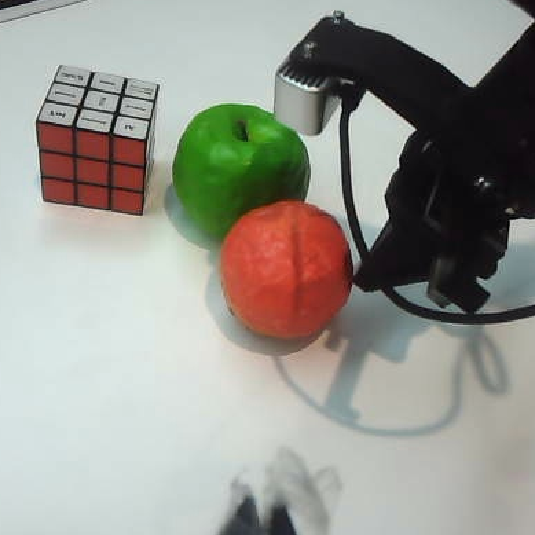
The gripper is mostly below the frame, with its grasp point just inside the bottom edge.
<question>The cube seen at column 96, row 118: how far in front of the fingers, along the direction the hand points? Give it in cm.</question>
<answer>27.5 cm ahead.</answer>
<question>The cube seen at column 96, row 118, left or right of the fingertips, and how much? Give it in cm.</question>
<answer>From here, 11.6 cm to the left.</answer>
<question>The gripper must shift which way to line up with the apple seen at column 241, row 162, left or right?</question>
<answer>I'm going with left.</answer>
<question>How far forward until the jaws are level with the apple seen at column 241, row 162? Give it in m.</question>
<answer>I'd say 0.258 m.</answer>
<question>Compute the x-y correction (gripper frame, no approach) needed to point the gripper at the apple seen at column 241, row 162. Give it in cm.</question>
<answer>To center the apple seen at column 241, row 162 on the tool axis, the gripper moves 3.6 cm to the left and 3.1 cm down.</answer>
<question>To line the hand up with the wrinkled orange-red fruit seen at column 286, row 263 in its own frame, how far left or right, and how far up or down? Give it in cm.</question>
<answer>It's 0.9 cm to the left and 6.1 cm down.</answer>
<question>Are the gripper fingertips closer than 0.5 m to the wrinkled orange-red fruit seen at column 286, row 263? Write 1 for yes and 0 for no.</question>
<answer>1</answer>
